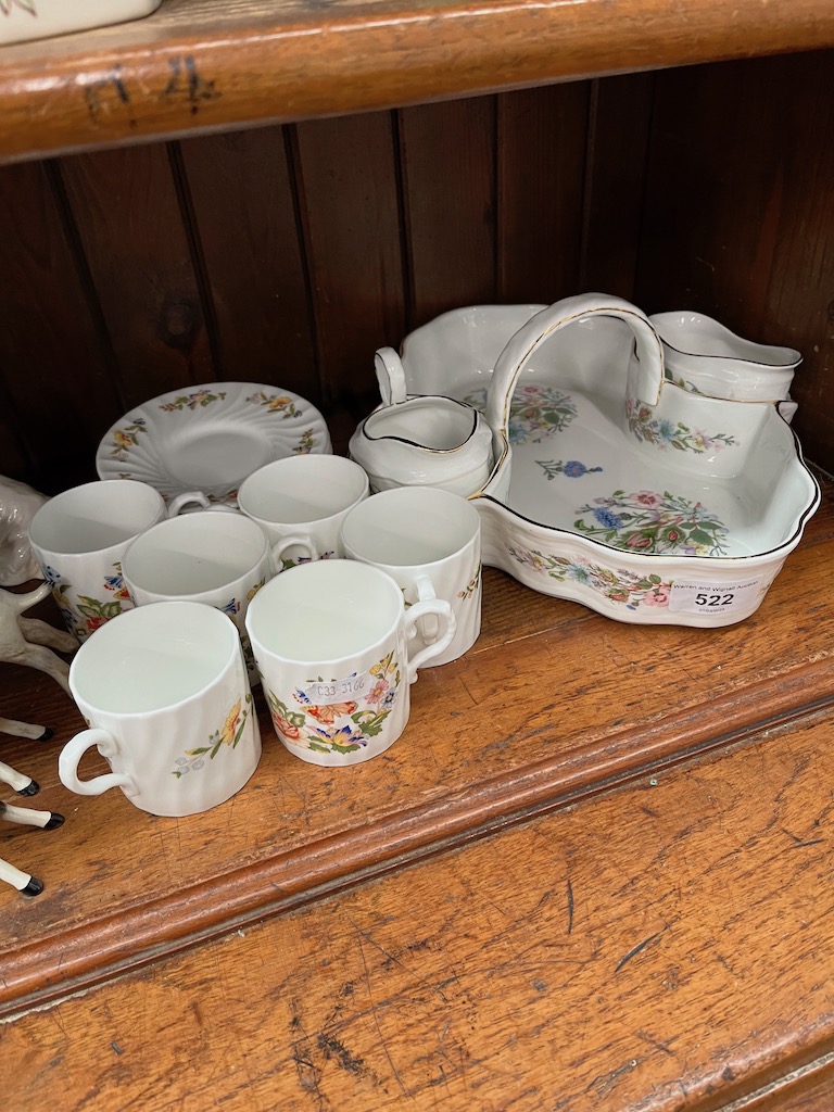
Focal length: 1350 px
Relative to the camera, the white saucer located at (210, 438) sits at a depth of 72.8 centimetres.
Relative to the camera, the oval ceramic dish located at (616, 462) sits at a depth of 72.4 centimetres.
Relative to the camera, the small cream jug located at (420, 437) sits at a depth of 67.5 centimetres.
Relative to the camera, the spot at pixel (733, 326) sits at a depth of 74.5 centimetres.
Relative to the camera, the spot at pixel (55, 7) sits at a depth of 46.0 centimetres.
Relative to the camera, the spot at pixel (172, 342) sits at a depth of 75.3 centimetres.
